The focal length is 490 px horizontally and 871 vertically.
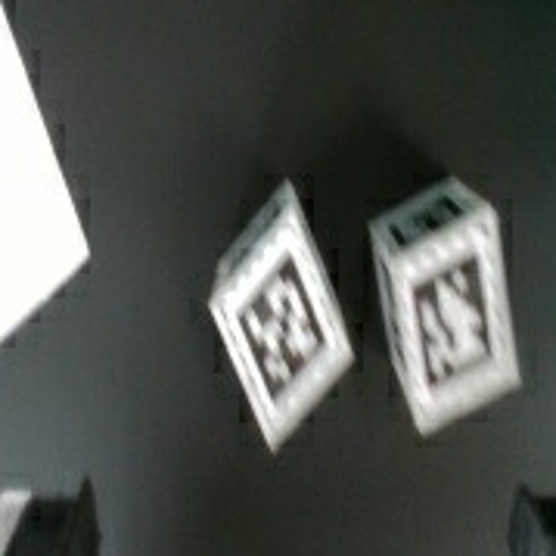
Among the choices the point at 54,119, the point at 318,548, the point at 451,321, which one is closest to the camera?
the point at 451,321

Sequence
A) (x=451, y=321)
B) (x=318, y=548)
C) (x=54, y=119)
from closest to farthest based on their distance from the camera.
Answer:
1. (x=451, y=321)
2. (x=54, y=119)
3. (x=318, y=548)

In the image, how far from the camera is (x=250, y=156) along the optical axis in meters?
0.17

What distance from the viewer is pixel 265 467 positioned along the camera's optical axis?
18.6 centimetres

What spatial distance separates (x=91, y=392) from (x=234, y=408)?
0.174ft

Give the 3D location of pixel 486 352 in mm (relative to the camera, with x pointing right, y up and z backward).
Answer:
(62, -12, -148)

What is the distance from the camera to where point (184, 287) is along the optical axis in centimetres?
17.6

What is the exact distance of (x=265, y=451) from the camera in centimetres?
18.5

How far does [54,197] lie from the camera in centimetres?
17.0

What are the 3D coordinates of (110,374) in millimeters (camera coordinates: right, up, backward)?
(-62, -20, -180)

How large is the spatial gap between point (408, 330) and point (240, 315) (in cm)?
5.0

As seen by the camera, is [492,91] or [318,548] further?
[318,548]

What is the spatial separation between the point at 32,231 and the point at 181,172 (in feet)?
0.18

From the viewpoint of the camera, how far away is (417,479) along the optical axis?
187 mm

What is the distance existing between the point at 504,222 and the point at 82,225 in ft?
0.49

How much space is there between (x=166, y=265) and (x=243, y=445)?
48mm

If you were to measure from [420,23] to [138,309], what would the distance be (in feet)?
0.37

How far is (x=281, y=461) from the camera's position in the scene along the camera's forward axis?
0.19 metres

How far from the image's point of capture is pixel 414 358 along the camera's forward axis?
5.82 inches

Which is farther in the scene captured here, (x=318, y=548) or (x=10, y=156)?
(x=318, y=548)

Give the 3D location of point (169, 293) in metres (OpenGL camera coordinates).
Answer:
(-0.039, -0.003, -0.176)

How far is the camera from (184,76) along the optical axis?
0.17 metres

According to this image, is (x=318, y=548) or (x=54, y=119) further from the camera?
(x=318, y=548)
